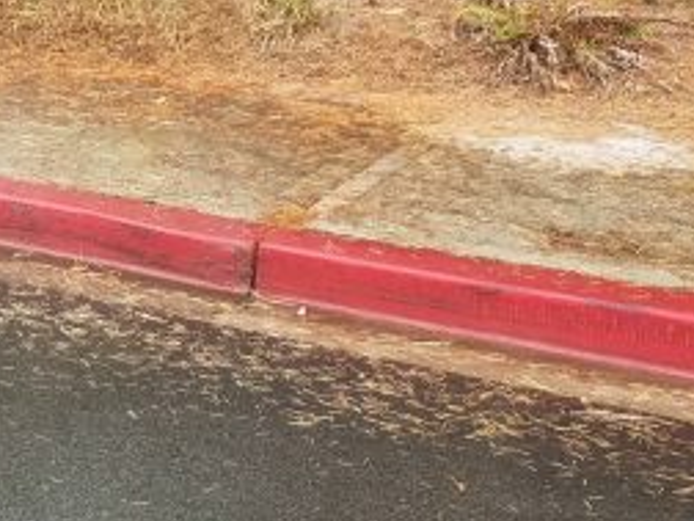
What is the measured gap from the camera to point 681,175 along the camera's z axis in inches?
254

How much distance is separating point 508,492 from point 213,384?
3.07 feet

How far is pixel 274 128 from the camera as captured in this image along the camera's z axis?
6936 millimetres

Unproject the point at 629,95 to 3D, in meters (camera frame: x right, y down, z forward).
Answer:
(1.02, -0.60, 7.26)

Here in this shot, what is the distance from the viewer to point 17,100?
7.28 metres

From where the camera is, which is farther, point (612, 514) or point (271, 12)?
point (271, 12)

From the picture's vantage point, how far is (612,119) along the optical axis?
703 centimetres

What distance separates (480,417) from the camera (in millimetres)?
4935

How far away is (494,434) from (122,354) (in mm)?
1083

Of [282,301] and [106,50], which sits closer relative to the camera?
[282,301]

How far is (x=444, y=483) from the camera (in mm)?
4554

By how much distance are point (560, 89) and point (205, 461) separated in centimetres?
311

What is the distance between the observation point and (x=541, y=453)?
4736mm

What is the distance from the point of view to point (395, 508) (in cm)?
441

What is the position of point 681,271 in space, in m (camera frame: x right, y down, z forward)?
(0.92, 0.03, 5.59)

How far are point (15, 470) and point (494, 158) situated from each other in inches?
101

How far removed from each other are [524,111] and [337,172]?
38.5 inches

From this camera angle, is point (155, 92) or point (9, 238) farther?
point (155, 92)

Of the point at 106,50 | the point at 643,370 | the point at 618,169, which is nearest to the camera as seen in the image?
the point at 643,370

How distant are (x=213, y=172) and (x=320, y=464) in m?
2.00

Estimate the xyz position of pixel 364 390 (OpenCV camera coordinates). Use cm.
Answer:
(4, 33, 509)

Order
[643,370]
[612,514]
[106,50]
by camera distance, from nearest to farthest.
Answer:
[612,514] < [643,370] < [106,50]

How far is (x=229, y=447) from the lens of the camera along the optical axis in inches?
185
